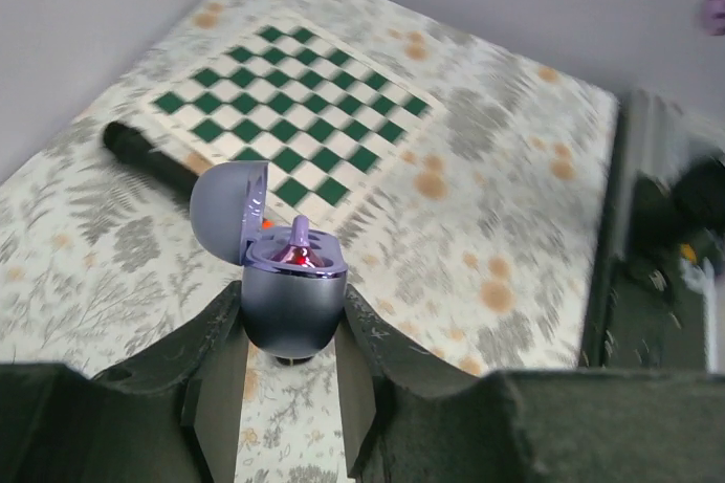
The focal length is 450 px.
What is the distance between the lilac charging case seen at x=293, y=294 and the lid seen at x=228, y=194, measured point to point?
2.9 centimeters
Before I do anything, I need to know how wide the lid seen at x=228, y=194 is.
1.8 centimeters
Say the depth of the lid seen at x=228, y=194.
10.8 centimeters
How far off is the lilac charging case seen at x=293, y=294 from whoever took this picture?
10.8 centimeters
